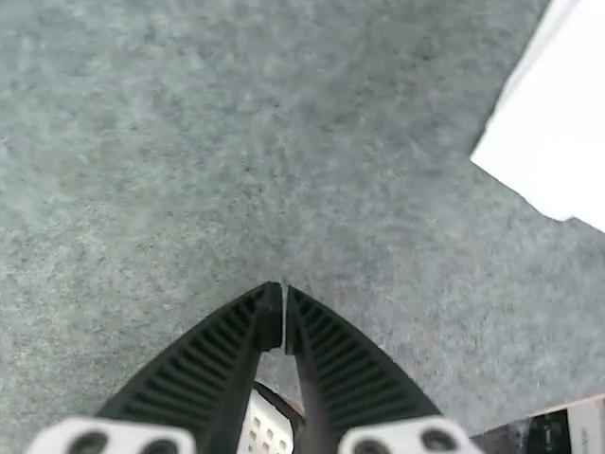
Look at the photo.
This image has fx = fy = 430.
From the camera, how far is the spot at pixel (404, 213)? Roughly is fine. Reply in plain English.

The camera sees the spot at pixel (404, 213) at a depth of 0.24 m.

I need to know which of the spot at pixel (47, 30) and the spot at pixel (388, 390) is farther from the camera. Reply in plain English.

Out of the spot at pixel (47, 30) and the spot at pixel (388, 390), the one further from the camera is the spot at pixel (47, 30).

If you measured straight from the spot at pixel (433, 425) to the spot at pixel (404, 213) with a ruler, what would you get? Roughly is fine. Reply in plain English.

The distance separating the spot at pixel (433, 425) and the spot at pixel (404, 213) is roughly 0.17 m.

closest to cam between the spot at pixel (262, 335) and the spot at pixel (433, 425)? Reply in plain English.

Of the spot at pixel (262, 335) and the spot at pixel (433, 425), the shallower in depth is the spot at pixel (433, 425).

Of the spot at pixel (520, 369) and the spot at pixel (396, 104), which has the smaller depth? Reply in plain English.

For the spot at pixel (520, 369) versus the spot at pixel (396, 104), closer to the camera is the spot at pixel (396, 104).

